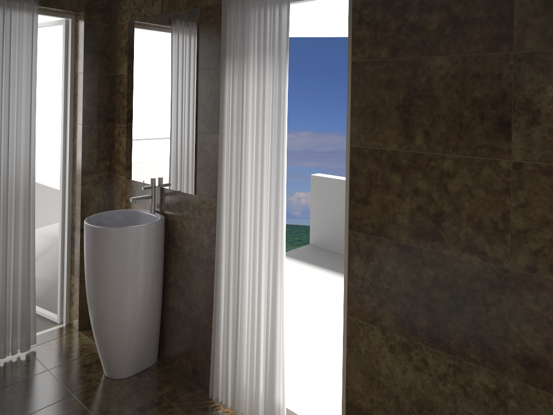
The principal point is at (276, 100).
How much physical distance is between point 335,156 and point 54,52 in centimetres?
1379

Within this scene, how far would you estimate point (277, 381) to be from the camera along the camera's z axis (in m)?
2.20

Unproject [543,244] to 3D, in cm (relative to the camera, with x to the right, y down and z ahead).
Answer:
(84, 46, 147)

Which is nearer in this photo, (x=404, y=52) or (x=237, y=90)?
(x=404, y=52)

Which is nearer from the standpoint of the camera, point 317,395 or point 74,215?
point 317,395

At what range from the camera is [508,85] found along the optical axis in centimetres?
155

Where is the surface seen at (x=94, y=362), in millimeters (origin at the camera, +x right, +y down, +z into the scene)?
(-1112, 1599, 2847)

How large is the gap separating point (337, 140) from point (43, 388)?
47.0 ft

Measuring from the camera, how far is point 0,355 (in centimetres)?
282

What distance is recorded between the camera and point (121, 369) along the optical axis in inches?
105

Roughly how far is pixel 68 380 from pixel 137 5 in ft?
7.55

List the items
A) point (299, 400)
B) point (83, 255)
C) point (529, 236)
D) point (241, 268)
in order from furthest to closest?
point (83, 255), point (299, 400), point (241, 268), point (529, 236)

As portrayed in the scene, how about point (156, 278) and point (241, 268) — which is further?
point (156, 278)

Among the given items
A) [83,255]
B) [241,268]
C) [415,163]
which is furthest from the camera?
[83,255]

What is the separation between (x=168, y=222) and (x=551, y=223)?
2.10 m

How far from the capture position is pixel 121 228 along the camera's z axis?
2564 millimetres

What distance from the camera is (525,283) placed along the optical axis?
1507mm

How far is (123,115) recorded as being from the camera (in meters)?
3.25

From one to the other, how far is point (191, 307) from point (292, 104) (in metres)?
14.1

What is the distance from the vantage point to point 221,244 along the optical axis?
2459 mm

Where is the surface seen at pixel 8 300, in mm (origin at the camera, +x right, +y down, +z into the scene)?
(-1644, 1229, 2868)

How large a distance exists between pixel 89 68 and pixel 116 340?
1.74 m

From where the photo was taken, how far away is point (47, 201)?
3.45 metres
